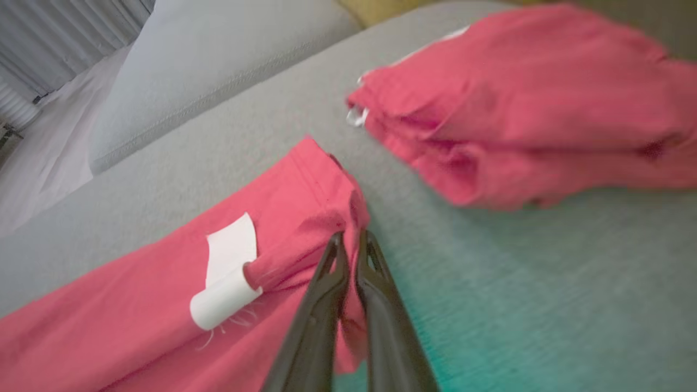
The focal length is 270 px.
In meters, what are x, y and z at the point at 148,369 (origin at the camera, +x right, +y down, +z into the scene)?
(-0.099, 0.076, 0.130)

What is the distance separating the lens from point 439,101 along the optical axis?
0.116 metres

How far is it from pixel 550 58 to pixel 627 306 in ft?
0.390

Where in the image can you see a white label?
[229,271]

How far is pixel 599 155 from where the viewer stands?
101 millimetres

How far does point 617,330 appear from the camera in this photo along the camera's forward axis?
0.098 metres

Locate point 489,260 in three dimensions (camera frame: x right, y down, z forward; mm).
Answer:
(64, 19, 121)

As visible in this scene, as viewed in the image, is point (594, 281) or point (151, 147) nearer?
point (594, 281)

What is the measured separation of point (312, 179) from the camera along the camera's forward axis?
15.3cm

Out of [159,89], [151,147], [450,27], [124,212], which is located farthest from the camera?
[159,89]

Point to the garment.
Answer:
(305, 218)

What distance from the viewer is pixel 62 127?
1.761m

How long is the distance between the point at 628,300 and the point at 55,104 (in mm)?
3618

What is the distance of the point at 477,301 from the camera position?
0.114 m

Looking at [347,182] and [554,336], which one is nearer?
[554,336]

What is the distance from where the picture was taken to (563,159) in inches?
3.93

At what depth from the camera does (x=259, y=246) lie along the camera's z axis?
0.144 m

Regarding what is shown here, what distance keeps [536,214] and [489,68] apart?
0.072m

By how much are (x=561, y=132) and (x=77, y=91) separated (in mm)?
3350
